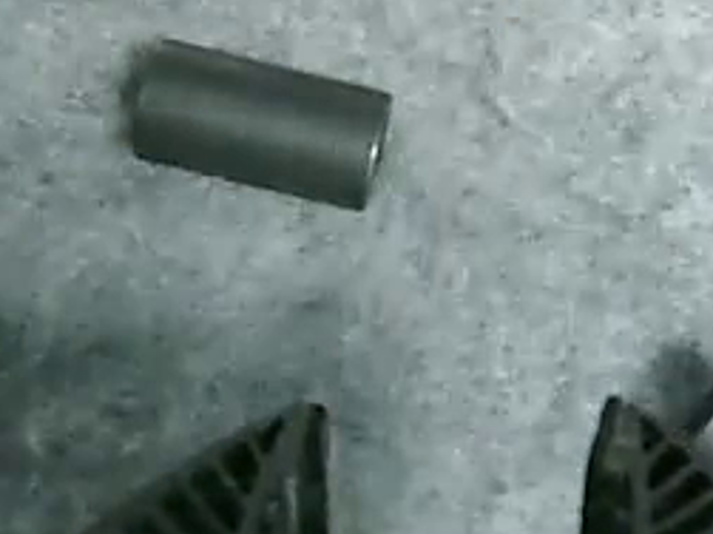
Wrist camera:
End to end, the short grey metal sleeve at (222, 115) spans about 4cm.
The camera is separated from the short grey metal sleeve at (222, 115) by 18cm.
